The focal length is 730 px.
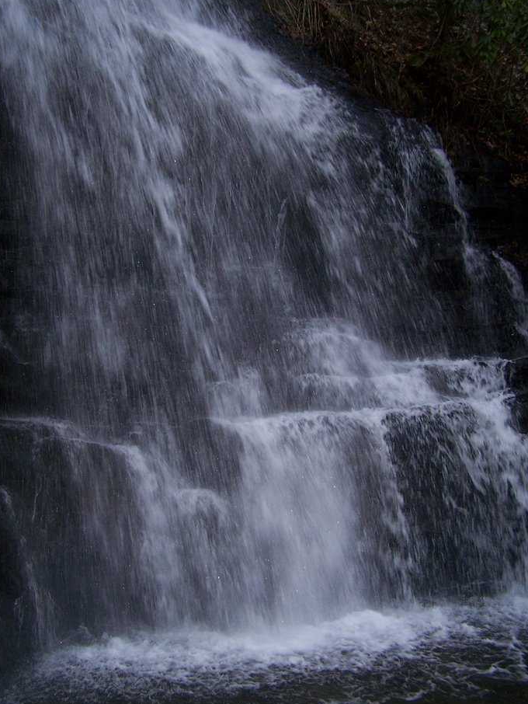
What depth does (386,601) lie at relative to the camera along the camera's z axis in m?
5.80

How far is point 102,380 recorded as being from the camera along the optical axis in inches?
250

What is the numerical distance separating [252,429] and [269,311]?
1693 millimetres

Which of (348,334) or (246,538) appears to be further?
(348,334)

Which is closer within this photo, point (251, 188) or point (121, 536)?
point (121, 536)

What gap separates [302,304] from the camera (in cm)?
774

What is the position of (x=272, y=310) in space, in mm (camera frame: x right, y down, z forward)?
(92, -429, 7526)

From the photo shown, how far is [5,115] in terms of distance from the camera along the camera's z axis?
681cm

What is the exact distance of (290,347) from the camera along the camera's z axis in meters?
7.25

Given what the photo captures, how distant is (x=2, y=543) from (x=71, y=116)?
4.34 meters

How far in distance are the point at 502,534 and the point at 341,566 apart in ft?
5.09

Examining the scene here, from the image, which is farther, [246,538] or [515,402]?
[515,402]

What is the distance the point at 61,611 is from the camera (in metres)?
5.18

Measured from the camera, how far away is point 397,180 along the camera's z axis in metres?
8.86

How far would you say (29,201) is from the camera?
262 inches

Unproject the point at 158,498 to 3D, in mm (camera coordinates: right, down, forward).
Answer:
(-844, 1166, 5785)

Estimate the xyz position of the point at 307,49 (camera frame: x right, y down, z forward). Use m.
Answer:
(0.59, -4.04, 9.75)

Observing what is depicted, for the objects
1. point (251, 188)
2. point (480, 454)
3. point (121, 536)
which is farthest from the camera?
point (251, 188)

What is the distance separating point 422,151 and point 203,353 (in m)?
4.22

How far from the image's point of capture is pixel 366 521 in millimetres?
6093

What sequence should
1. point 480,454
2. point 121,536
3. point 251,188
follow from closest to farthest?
point 121,536 → point 480,454 → point 251,188

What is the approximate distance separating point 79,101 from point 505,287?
17.3 feet

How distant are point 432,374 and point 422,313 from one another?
1.20m
